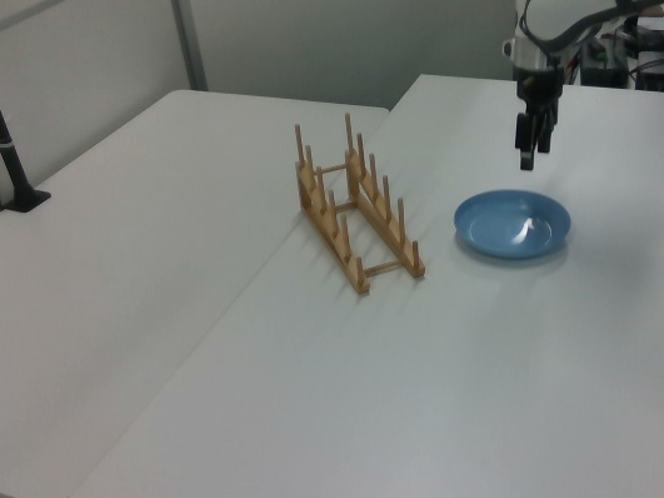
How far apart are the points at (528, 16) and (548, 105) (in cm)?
23.7
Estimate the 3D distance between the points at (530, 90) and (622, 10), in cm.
25.3
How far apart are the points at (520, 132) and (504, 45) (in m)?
0.167
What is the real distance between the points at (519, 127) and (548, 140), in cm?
12.8
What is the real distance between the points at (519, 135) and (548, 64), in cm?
12.0
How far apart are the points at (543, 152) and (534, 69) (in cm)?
18.2
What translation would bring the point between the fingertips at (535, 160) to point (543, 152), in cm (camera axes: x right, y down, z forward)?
2.0, -2.1, 3.1
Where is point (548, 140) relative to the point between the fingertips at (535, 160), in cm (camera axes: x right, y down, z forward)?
2.6, -3.8, 1.7
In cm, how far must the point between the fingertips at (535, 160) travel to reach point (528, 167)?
5.7
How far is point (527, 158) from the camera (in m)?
1.286
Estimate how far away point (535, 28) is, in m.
1.087
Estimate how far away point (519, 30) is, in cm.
121.6
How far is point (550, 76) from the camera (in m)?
1.232
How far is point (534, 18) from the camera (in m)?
1.081
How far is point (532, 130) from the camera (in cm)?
124.6
